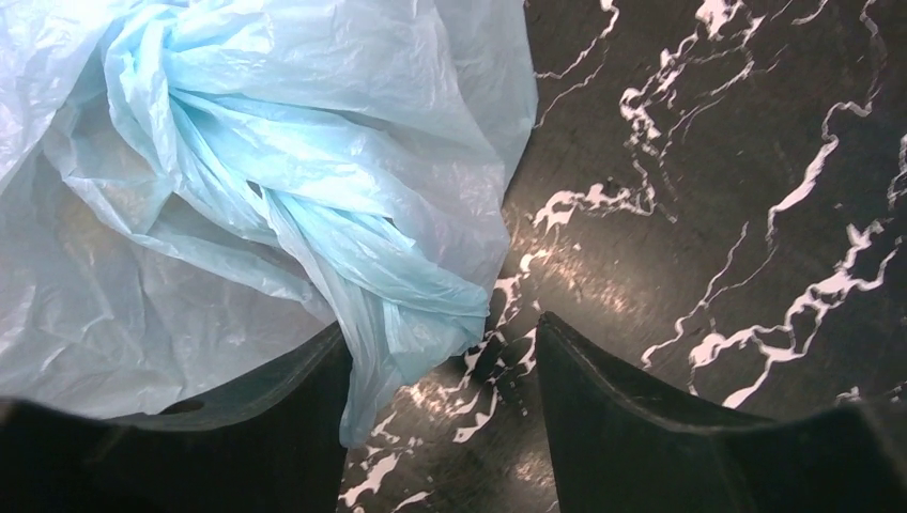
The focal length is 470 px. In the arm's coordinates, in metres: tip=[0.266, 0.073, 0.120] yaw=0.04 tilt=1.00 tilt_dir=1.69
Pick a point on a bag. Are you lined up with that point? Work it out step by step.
Bag: at (272, 143)
Spot straight below the gripper: (448, 320)
Error right in the image ≈ -0.041 m
Error up in the image ≈ 0.047 m
Image right, in the arm's axes = (cos(yaw), sin(yaw)) = (cos(0.04), sin(0.04)) = (0.999, 0.040)
Image up, in the arm's axes = (-sin(yaw), cos(yaw)) = (-0.040, 0.999)
Move = error right · image right + error up · image up = -0.041 · (0.999, 0.040) + 0.047 · (-0.040, 0.999) = (-0.043, 0.045) m
Goal = tip + move = (0.266, 0.073) + (-0.043, 0.045) = (0.223, 0.118) m
Length of the move = √((-0.043)² + 0.045²) = 0.062 m
Lined up (within 0.02 m)? 0.062 ≥ 0.02, so no
